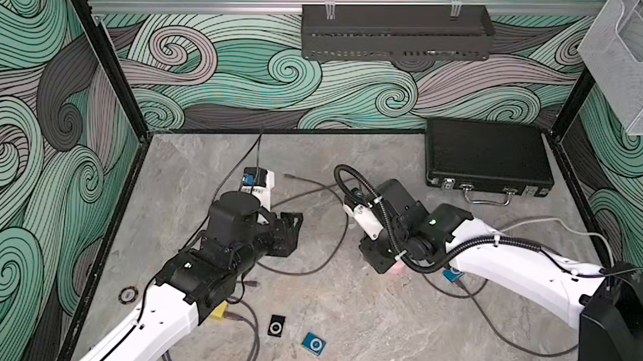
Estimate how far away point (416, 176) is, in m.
1.154
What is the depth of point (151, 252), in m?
0.996
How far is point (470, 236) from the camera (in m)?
0.571
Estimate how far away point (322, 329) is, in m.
0.882
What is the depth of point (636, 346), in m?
0.446
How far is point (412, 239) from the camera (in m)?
0.624
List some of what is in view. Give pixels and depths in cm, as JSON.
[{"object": "black mp3 player", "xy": [277, 322], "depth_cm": 87.7}, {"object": "white power strip cord", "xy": [582, 233], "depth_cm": 102.6}, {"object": "blue mp3 player", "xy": [316, 345], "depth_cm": 84.9}]
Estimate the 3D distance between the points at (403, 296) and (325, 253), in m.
0.196
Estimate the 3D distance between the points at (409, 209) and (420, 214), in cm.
2.2
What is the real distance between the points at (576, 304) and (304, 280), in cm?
58.5
